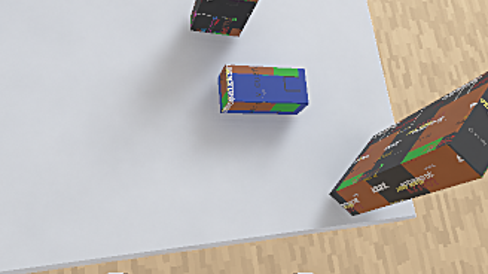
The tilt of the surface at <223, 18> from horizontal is 90 deg.
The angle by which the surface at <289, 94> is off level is 1 deg.
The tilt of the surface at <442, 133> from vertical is 0 deg.
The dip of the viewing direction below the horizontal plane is 65 deg.
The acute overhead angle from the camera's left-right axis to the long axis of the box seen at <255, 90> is 5 deg.
